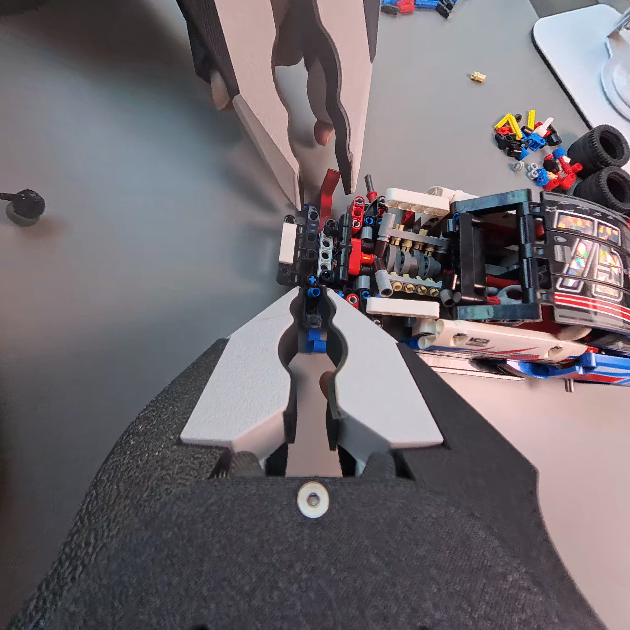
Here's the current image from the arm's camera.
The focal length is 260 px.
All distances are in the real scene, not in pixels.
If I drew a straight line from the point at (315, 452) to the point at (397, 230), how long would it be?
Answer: 14.2 centimeters.
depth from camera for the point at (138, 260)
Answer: 15.8 centimeters.
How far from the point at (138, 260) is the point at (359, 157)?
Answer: 14.8 centimeters.
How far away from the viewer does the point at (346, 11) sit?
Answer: 12.7 centimeters.
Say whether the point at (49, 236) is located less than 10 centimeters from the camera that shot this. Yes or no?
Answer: No.
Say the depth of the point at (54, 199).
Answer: 15.4 centimeters.
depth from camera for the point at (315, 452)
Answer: 15.9 centimeters.
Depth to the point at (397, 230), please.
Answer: 15.6 centimeters.
